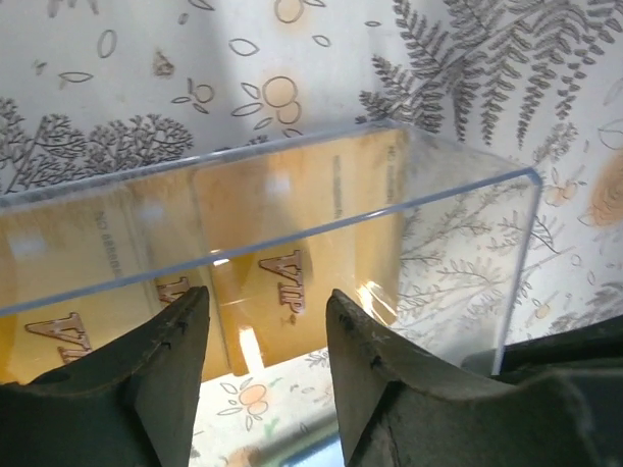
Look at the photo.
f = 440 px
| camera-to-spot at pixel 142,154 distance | 13.1 cm |
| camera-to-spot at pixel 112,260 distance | 12.7 cm |
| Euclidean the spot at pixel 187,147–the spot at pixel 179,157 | 0.4 cm |
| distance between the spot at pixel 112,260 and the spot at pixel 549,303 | 23.7 cm |
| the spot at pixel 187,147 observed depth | 13.6 cm |
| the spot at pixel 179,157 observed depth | 13.6 cm |
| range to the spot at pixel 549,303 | 25.9 cm |
